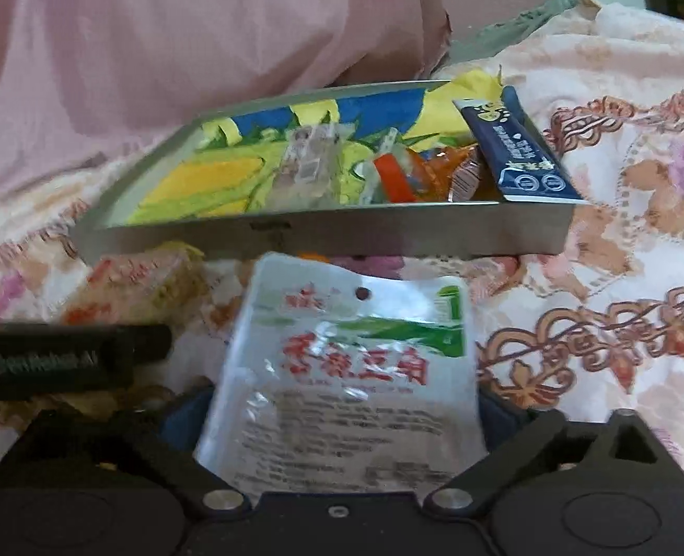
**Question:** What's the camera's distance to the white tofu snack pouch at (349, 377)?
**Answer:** 130 mm.

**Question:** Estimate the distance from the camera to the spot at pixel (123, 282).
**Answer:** 185 mm.

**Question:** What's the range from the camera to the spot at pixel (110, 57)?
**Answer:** 454 mm.

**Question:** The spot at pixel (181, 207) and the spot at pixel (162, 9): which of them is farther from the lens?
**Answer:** The spot at pixel (162, 9).

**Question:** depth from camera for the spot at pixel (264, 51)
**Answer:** 496 mm.

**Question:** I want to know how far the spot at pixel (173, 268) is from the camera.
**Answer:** 188 mm.

